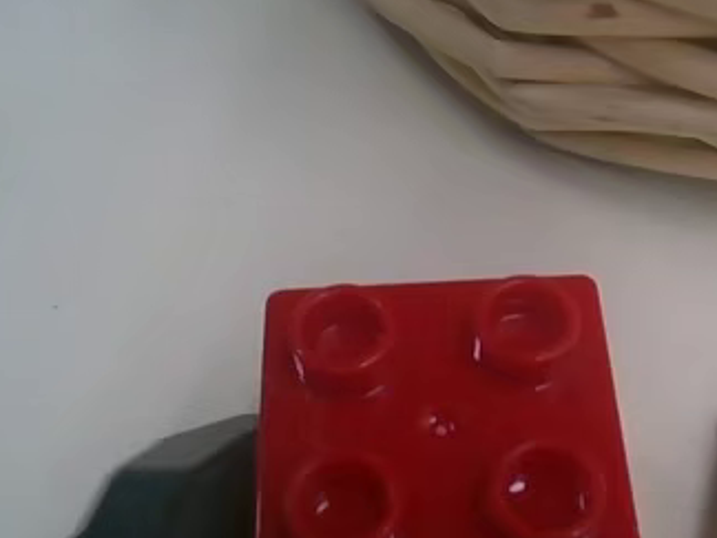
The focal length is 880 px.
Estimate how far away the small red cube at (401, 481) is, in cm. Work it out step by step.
Real size ≈ 3.3 cm
Endpoints: (258, 489), (627, 470)
Size in pixels = sqrt((627 - 258)^2 + (489 - 470)^2) = 369 px
Distance from the camera = focal length * real size / size in pixels = 880 * 3.3 / 369 = 7.9 cm
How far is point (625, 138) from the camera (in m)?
0.11
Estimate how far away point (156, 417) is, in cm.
10.8
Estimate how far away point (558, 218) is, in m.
0.12
